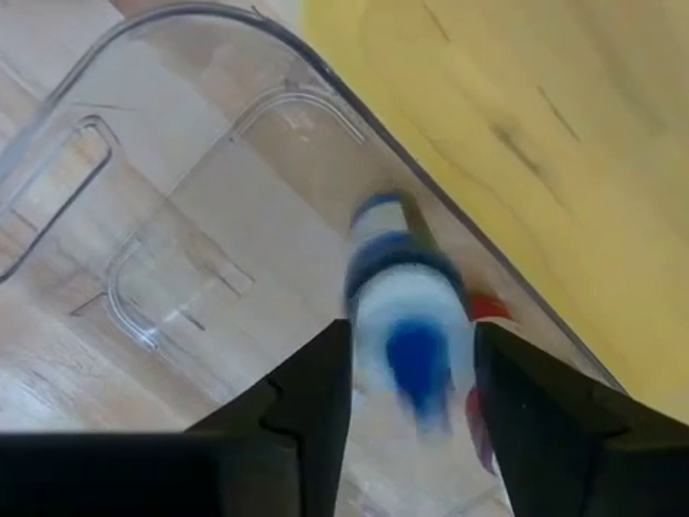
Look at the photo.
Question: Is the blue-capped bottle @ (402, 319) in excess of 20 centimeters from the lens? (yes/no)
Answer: No.

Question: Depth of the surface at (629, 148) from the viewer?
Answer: I'd estimate 18.8 centimeters.

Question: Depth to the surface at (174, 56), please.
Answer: Around 19.0 centimeters.

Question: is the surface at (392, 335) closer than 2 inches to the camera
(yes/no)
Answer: No.

